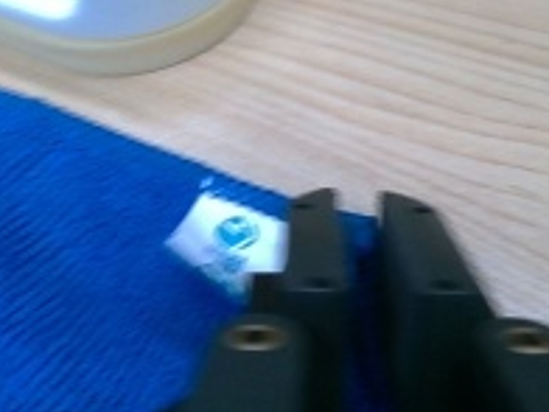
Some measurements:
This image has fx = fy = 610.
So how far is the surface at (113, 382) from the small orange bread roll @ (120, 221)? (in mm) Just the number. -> not in view
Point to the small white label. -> (225, 234)
